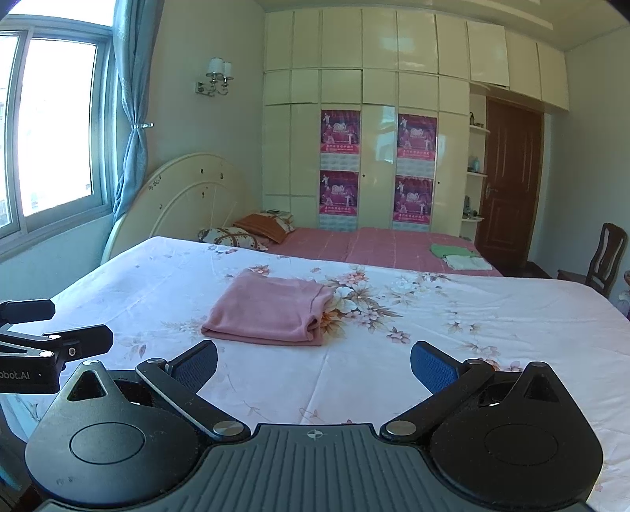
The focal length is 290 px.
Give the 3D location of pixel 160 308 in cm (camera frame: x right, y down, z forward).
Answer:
(-39.0, 8.7, 66.4)

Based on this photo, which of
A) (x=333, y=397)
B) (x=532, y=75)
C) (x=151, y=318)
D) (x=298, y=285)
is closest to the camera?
(x=333, y=397)

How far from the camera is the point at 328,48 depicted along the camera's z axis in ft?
7.541

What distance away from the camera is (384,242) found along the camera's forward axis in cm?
209.4

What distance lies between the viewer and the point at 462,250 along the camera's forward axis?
74.80 inches

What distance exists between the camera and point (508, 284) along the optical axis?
0.821m

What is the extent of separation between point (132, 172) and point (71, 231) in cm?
40.9

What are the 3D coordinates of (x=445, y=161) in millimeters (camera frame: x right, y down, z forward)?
(1283, -1107, 2575)

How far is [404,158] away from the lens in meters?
2.650

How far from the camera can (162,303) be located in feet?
2.240

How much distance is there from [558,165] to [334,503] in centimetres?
389.8

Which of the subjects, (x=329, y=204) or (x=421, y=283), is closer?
(x=421, y=283)

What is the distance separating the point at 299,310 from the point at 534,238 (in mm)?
3737

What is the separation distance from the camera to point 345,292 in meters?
0.785

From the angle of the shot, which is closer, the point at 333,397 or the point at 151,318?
the point at 333,397

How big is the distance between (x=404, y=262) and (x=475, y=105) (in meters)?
2.359

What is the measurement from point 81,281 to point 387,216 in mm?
2711

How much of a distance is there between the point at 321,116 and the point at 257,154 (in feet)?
2.444

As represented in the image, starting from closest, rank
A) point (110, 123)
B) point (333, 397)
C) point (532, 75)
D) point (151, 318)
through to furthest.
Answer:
1. point (333, 397)
2. point (151, 318)
3. point (110, 123)
4. point (532, 75)

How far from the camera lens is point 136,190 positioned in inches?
46.88

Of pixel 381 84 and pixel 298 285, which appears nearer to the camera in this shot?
pixel 298 285

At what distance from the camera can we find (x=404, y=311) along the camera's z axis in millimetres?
691

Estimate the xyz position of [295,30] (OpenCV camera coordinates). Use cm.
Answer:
(-20.6, -246.2, 224.1)
